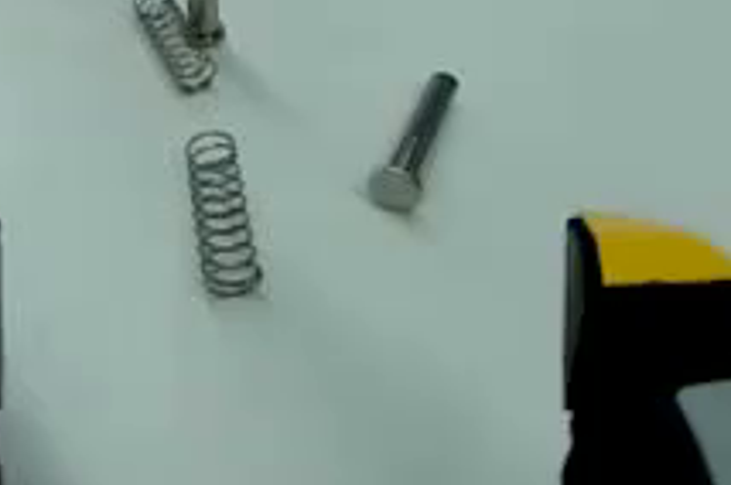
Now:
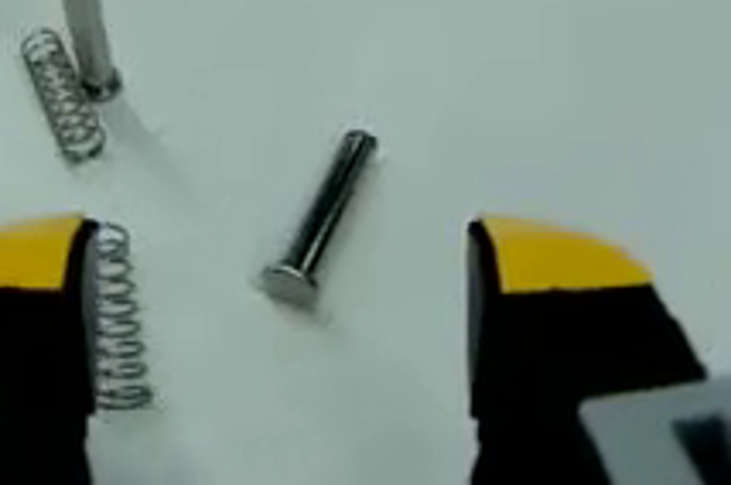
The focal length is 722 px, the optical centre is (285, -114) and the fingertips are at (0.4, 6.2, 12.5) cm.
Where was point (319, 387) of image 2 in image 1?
[416, 277]
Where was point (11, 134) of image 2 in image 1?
[119, 74]
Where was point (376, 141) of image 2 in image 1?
[456, 84]
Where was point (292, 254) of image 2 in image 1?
[392, 159]
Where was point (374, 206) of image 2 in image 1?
[455, 137]
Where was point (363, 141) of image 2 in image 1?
[447, 82]
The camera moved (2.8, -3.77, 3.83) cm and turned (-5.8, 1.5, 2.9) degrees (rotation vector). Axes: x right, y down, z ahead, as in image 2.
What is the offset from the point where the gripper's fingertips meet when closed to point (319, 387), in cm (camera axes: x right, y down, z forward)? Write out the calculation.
Same point in image 1: (416, 277)
Lens distortion: too large to triangulate
Depth ≈ 15.1 cm
Right of the camera ≈ 0.9 cm
Down from the camera ≈ 12.7 cm
From the fingertips = (right, down, depth) − fingertips = (0.9, 12.7, 15.1) − (0.4, 6.2, 12.5) = (0.5, 6.5, 2.6) cm
Is that point where the fingertips would close? no
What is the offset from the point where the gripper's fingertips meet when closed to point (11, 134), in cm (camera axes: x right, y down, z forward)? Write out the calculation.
Same point in image 1: (119, 74)
Lens distortion: too large to triangulate
Depth ≈ 21.7 cm
Right of the camera ≈ -9.1 cm
Down from the camera ≈ 8.3 cm
From the fingertips = (right, down, depth) − fingertips = (-9.1, 8.3, 21.7) − (0.4, 6.2, 12.5) = (-9.5, 2.1, 9.2) cm
Is that point where the fingertips would close? no
